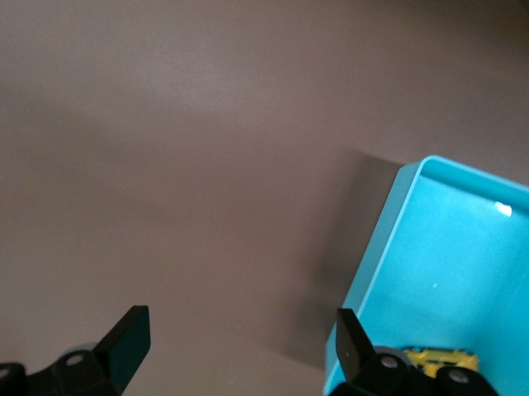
[request] If I want the fingers aimed exactly at the yellow beetle car at <428, 359>, how do I shift them without going forward? Answer in cm. Answer in JSON. Positive means right and up.
[reply] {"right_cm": 24.9, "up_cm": -20.6}
[request] How big is the sideways gap from the hand to the turquoise bin at <441, 280>, and which way? Answer in cm. Answer in JSON. Positive means right.
[reply] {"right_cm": 26.6}
[request] How much distance separates the camera from the yellow beetle car at <428, 359>? Answer in cm. Answer in JSON.
[reply] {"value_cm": 45.9}
[request] find the forward offset of the turquoise bin at <441, 280> from the fingertips along the gripper's axis
Answer in cm. Answer in JSON.
[reply] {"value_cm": 28.2}
